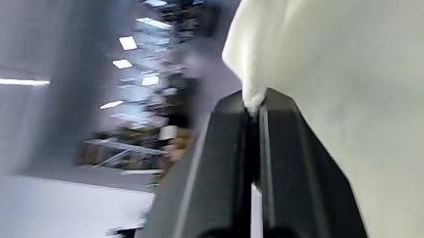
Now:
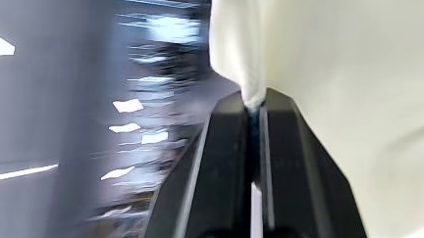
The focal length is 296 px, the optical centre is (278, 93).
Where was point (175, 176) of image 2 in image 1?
on the gripper
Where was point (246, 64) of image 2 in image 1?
moved
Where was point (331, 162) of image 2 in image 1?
on the gripper
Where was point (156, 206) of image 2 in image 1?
on the gripper
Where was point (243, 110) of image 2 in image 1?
on the gripper
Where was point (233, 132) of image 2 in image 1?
on the gripper
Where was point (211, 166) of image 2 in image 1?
on the gripper
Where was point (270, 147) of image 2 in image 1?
on the gripper
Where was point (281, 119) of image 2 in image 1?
on the gripper
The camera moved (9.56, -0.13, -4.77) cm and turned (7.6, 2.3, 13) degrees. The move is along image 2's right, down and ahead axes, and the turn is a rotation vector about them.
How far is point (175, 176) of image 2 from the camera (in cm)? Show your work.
In image 1: it moves with the camera, so can't triangulate
Depth ≈ 6.1 cm
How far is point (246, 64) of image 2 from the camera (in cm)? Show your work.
In image 1: it moved, so can't triangulate
Depth ≈ 7.9 cm
